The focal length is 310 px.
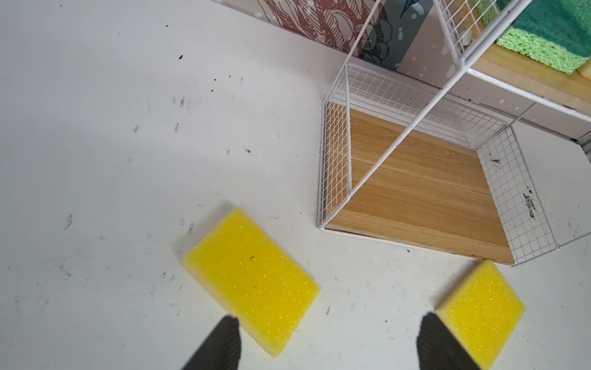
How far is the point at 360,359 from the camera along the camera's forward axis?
31.7 cm

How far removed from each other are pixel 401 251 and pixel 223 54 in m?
0.358

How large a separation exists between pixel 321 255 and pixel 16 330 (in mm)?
252

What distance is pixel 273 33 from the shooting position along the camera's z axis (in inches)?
20.11

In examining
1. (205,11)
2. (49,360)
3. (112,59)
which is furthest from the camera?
(205,11)

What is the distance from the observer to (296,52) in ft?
1.659

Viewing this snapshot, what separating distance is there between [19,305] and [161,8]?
0.380 m

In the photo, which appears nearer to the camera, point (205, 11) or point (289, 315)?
point (289, 315)

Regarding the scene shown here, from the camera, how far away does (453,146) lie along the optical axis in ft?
1.651

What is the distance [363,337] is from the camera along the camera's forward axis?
32.7 centimetres

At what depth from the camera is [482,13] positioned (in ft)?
0.581

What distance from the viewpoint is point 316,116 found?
0.452 metres

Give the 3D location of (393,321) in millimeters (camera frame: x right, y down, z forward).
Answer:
(110, 138, 344)

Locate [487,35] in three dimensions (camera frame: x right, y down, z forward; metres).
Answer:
(0.108, -0.078, 0.154)

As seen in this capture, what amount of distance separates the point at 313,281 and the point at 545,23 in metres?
0.274

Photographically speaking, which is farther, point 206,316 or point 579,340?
point 579,340

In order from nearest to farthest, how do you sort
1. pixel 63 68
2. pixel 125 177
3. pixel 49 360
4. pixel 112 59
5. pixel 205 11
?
pixel 49 360
pixel 125 177
pixel 63 68
pixel 112 59
pixel 205 11

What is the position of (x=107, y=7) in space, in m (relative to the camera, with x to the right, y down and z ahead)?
(-0.252, -0.226, 0.425)

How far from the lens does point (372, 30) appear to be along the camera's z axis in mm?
554

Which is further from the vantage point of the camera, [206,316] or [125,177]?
[125,177]

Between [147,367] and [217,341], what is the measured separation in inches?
8.82

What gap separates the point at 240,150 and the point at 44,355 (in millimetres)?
230

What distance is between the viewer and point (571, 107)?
19.2 cm
